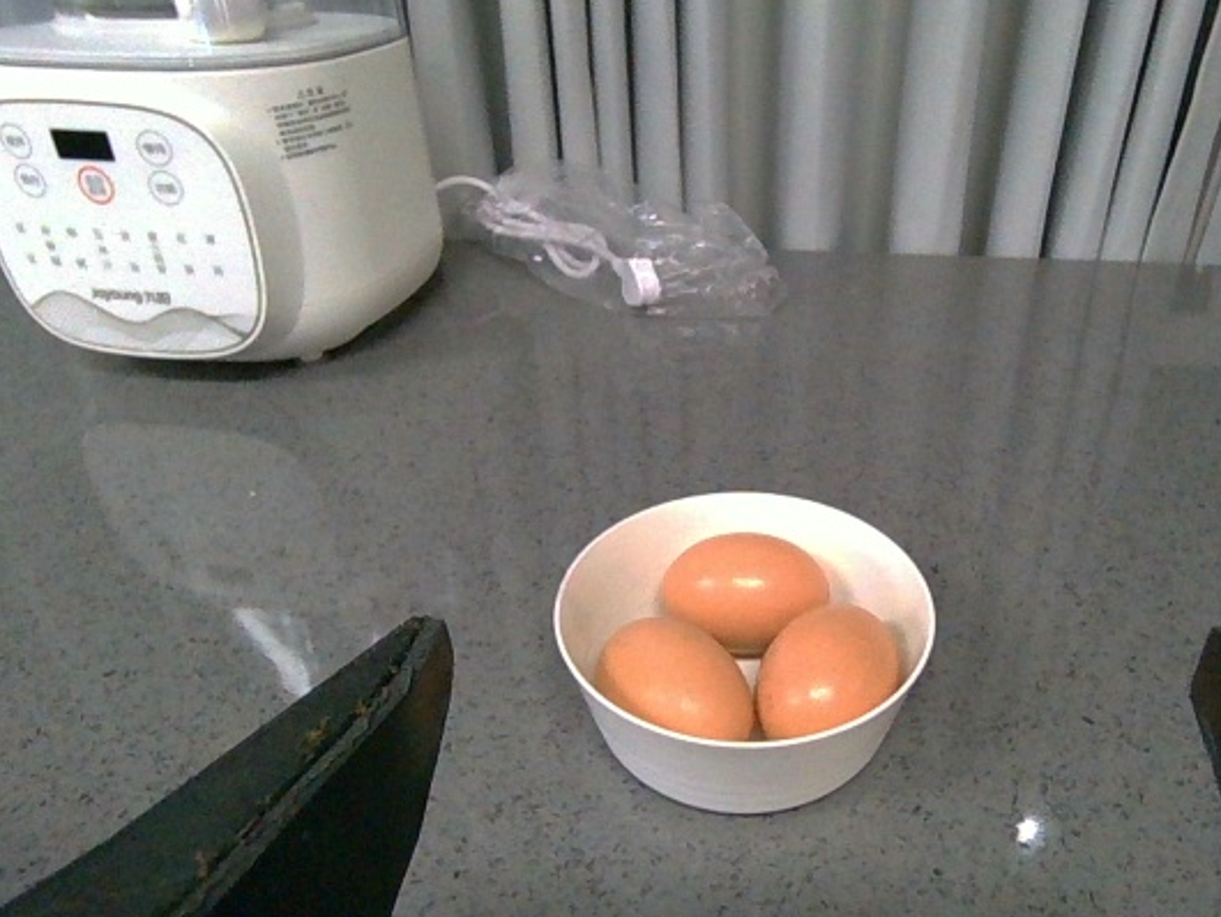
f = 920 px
Determine the physical width of the egg near (832, 664). Tell me briefly.
It measures about 4.4 centimetres.

How wide do my fingers need to spread to hold the round white bowl? Tell me briefly.
Roughly 11.4 centimetres.

How much distance separates the camera from the egg near (832, 664)? Tell me briefly.
About 26.6 centimetres from the camera.

